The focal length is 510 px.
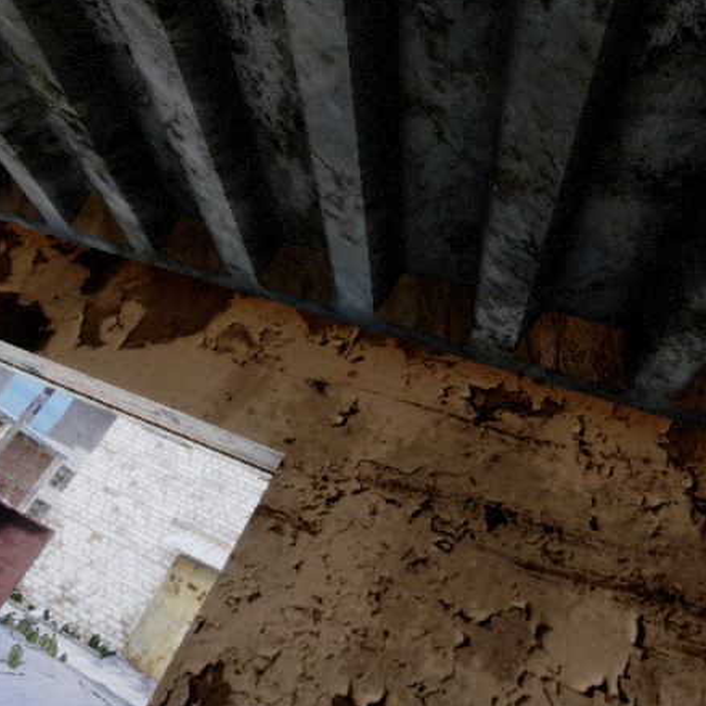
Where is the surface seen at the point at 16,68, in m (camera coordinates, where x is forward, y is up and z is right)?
(2.00, 1.06, -1.26)

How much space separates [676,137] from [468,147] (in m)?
0.49

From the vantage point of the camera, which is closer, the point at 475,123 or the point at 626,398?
the point at 475,123

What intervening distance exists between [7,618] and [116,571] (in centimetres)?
468

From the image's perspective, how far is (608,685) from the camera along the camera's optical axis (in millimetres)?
1307

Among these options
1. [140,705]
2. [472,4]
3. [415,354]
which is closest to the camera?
[472,4]

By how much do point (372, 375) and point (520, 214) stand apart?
0.82 m

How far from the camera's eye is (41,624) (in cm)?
1839

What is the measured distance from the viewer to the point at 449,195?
1.61 metres

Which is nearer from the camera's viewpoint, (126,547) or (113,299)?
(113,299)

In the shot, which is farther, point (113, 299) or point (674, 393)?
point (113, 299)

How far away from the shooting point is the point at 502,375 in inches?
74.3

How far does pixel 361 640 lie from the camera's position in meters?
1.42

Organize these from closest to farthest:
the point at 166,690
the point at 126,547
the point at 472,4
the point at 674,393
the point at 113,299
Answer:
the point at 472,4, the point at 166,690, the point at 674,393, the point at 113,299, the point at 126,547

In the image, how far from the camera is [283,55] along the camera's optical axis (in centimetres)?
148

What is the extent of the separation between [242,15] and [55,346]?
1500 mm

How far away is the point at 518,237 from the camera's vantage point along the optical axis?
4.63 feet

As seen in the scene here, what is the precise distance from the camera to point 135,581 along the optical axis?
19.8 m

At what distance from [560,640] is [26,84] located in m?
2.67

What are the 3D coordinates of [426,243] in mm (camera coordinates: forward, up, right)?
(1805, 370, 253)

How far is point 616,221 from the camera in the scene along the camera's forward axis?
1.44m

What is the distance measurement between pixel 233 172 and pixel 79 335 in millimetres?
1031

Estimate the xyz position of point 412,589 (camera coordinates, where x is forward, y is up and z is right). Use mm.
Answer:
(1490, -708, 177)
